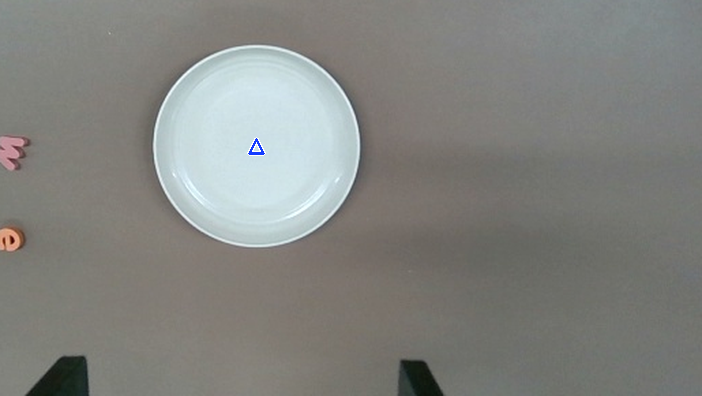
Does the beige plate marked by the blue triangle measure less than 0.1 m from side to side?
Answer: nope
